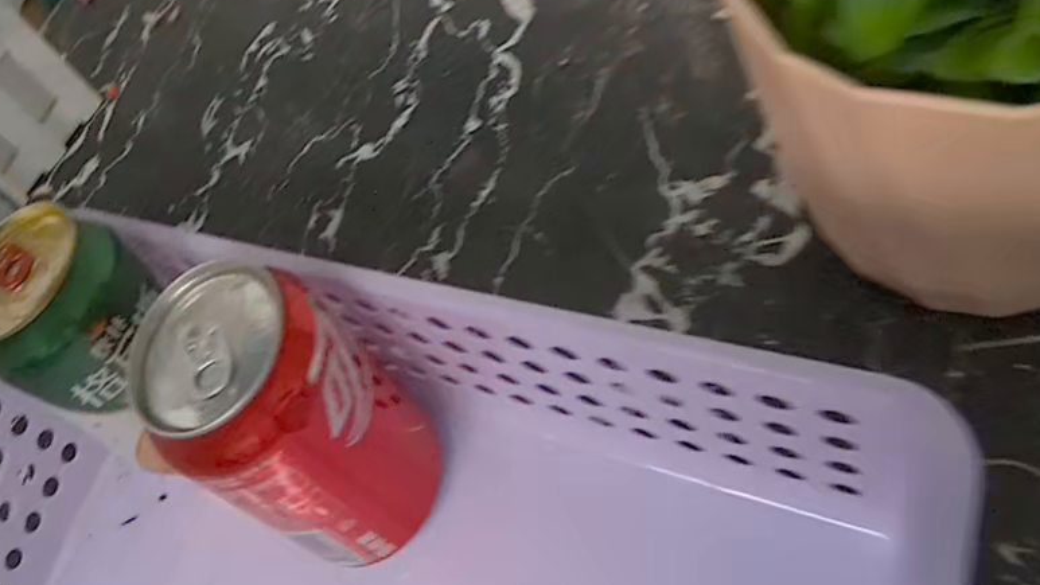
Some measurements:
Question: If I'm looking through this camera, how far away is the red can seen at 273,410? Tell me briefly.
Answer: That's 25.8cm.

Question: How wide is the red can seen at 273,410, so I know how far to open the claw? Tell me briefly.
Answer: About 5.8cm across.

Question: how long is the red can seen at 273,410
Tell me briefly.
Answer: Approximately 11.8cm.

